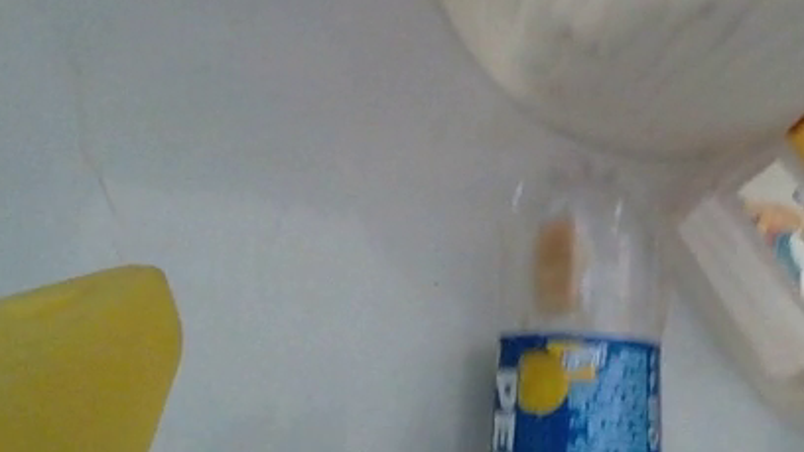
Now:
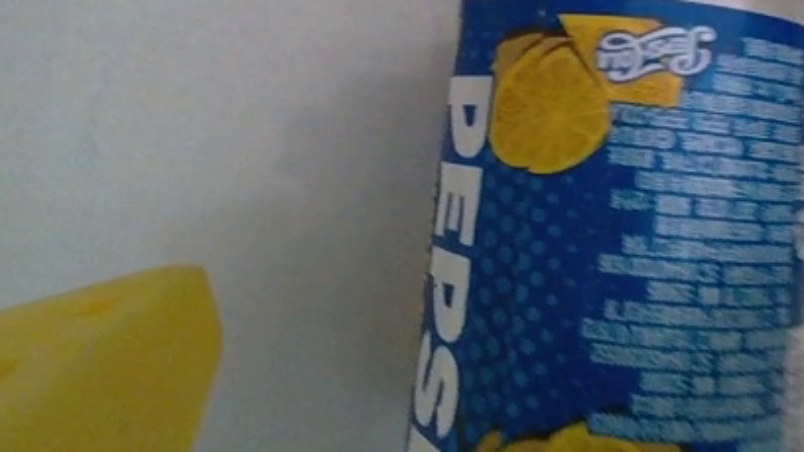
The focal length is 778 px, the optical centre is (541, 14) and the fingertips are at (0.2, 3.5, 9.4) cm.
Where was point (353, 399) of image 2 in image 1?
out of view
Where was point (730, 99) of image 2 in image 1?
[615, 378]
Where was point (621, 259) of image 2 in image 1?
[575, 449]
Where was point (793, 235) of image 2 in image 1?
[646, 438]
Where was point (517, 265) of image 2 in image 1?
out of view
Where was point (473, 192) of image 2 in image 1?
[511, 426]
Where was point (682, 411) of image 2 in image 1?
out of view
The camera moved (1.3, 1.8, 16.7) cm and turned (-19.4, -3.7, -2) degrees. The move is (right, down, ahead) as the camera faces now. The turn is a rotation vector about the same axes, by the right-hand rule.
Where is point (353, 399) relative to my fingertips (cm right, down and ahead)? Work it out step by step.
Same point in image 1: out of view, so can't triangulate
Depth by eye ≈ 13.7 cm
Right of the camera = (x - centre x) · depth / focal length = (353 - 541) · 13.7 / 778 = -3.3 cm
Down from the camera = (y - centre y) · depth / focal length = (399 - 14) · 13.7 / 778 = 6.8 cm
Offset = (right, down, depth) - fingertips = (-3.3, 6.8, 13.7) - (0.2, 3.5, 9.4) = (-3.5, 3.3, 4.3) cm
Would closing now pinch that exact spot? no
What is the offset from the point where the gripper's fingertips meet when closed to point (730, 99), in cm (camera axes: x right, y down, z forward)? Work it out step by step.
Same point in image 1: (615, 378)
Lens distortion: small
With the camera's turn undone = (615, 378) rotated by (19.4, 3.7, 2) degrees = (650, 96)
Disparity in x = 650 - 730 = -80 px
Pixels from centre = 650 - 541 = 109 px
Depth = (focal length · move right - pixels from centre · move ahead) / disparity = (778 · 1.3 - 109 · 16.7) / (-80) = (1011.4 - 1820.3) / (-80) = -808.9 / (-80) = 10.1 cm
Right of the camera = (x - centre x) · depth / focal length = (730 - 541) · 10.1 / 778 = 2.5 cm
Down from the camera = (y - centre y) · depth / focal length = (99 - 14) · 10.1 / 778 = 1.1 cm
Offset = (right, down, depth) - fingertips = (2.5, 1.1, 10.1) - (0.2, 3.5, 9.4) = (2.3, -2.4, 0.7) cm
Would closing now pinch that exact spot? no
